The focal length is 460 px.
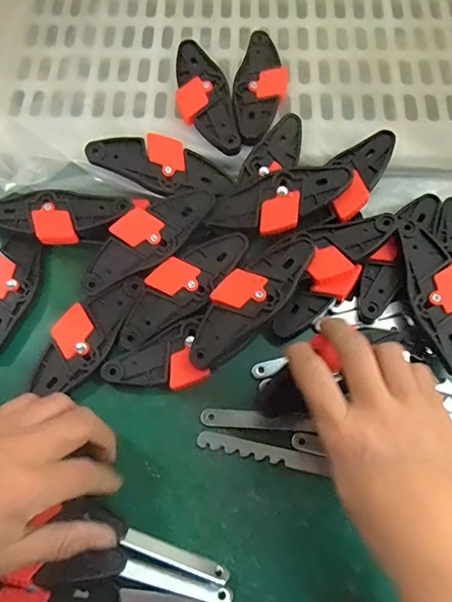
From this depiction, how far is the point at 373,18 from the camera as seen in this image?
455mm

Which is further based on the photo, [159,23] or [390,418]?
[159,23]

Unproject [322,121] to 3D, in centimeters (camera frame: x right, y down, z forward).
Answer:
(8.6, -16.0, 41.2)

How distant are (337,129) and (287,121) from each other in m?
0.047

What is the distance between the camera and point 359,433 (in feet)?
0.826

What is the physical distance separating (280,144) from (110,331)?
8.30 inches

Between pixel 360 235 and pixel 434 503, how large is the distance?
0.200m

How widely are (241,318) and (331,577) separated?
0.187m

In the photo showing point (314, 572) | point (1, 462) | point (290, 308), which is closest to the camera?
point (1, 462)

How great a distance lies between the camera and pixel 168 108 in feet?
1.381

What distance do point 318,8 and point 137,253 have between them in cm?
31.4

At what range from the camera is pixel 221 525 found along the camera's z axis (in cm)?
32.5

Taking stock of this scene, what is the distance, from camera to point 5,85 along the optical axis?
0.425 m

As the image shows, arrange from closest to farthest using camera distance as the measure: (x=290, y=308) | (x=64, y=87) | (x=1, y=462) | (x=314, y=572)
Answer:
(x=1, y=462), (x=314, y=572), (x=290, y=308), (x=64, y=87)

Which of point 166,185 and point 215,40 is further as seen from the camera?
point 215,40

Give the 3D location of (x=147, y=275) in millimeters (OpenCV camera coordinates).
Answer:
(-62, -20, 368)

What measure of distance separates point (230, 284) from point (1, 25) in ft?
1.150

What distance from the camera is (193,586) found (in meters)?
0.307

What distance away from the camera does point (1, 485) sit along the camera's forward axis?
245 millimetres

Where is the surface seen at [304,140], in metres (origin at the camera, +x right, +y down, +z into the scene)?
(0.068, -0.138, 0.399)

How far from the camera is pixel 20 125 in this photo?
41.8cm

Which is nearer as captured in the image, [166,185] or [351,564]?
[351,564]

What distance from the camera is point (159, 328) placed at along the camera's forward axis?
0.362m
